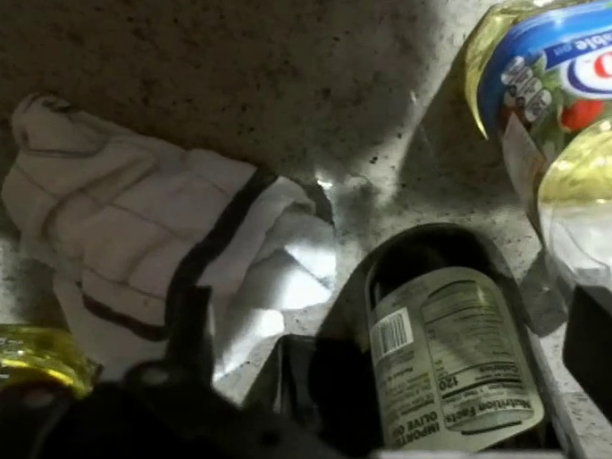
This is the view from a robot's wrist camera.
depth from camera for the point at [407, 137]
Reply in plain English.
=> About 353 millimetres from the camera.
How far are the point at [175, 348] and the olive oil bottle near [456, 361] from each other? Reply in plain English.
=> About 217 millimetres.
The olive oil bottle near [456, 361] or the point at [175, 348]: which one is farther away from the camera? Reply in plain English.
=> The olive oil bottle near [456, 361] is further.
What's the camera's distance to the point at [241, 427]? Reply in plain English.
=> Looks like 93 millimetres.
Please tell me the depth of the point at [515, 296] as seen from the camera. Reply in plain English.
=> That's 361 millimetres.
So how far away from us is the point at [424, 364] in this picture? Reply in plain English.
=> It's 324 millimetres away.
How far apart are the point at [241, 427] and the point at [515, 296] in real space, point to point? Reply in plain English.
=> My estimate is 295 millimetres.
